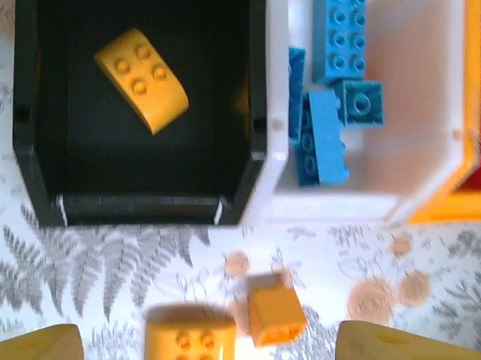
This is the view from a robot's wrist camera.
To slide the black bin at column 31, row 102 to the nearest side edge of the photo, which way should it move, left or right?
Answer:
Left.
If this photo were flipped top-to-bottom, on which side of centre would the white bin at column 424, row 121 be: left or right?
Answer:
Right.
